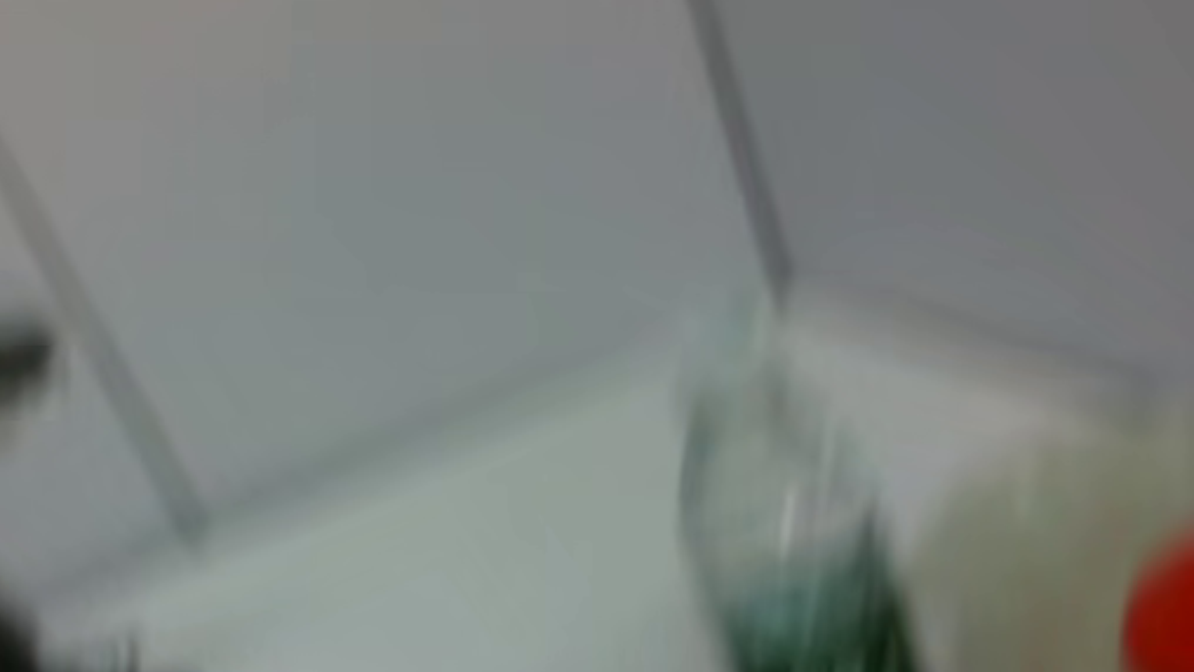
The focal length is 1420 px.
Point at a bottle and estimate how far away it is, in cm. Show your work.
Pixel: (783, 534)
Edge pixels: (702, 579), (885, 536)
Apparent size = sqrt((885 - 702)^2 + (579 - 536)^2) = 188 px
Actual size ≈ 5.6 cm
Distance from the camera = focal length * actual size / apparent size = 1420 * 5.6 / 188 = 42.3 cm
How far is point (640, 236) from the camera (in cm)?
88.2
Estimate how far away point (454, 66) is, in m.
0.810
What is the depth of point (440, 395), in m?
0.861
